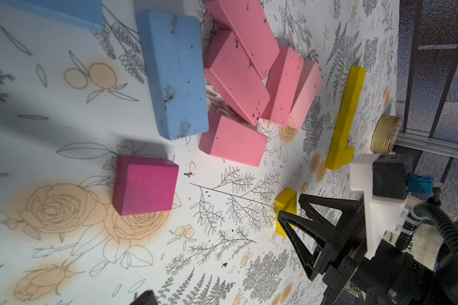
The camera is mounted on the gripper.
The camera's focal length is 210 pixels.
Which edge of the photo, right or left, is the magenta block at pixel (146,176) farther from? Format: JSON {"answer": "right"}
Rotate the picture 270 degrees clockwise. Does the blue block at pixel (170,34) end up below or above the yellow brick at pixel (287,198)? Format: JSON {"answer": "below"}
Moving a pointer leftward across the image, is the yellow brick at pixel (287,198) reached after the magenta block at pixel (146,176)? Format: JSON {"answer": "no"}
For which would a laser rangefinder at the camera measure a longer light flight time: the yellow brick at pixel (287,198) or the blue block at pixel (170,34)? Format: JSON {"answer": "the yellow brick"}
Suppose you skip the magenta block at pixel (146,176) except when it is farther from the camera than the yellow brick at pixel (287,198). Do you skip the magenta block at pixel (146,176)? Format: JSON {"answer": "yes"}
